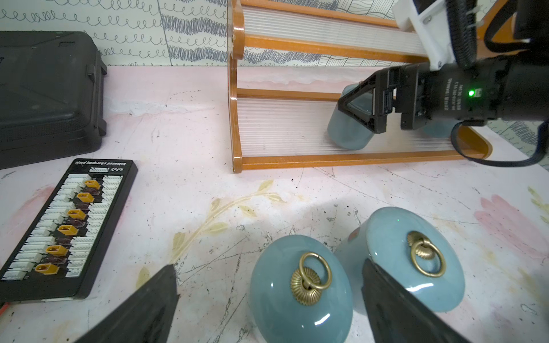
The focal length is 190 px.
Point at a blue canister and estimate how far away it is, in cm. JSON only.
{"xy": [300, 300], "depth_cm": 12.4}
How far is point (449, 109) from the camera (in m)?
0.196
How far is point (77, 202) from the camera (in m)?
0.212
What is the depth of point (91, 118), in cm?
25.0
